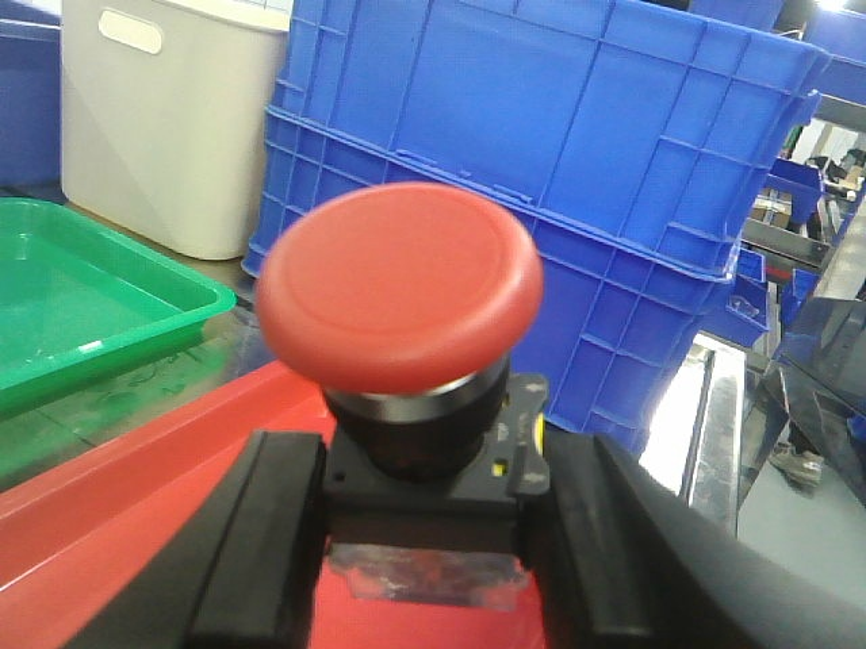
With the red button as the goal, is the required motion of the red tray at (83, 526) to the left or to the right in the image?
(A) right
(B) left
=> A
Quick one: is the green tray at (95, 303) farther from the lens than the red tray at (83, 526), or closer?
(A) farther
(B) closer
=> A
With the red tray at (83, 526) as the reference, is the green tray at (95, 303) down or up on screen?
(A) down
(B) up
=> B
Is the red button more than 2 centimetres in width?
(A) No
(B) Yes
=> B
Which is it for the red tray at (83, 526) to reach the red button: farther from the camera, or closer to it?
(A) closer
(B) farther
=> A
